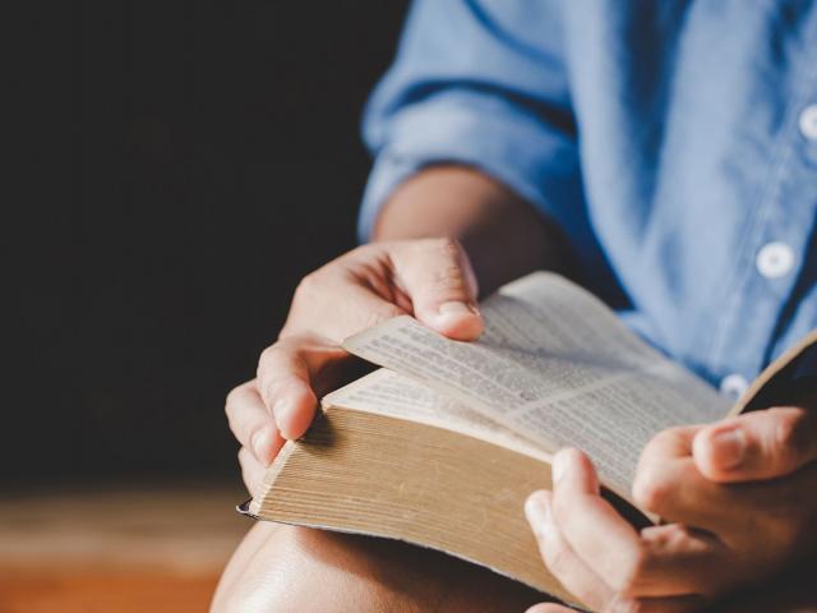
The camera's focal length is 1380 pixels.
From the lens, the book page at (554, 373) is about 54.4 centimeters away.
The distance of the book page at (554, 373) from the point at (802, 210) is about 17.2 centimeters.
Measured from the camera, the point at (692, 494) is 45.5 centimeters away.
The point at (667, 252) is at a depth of 68.6 centimeters.
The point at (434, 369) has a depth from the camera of 49.7 centimeters.
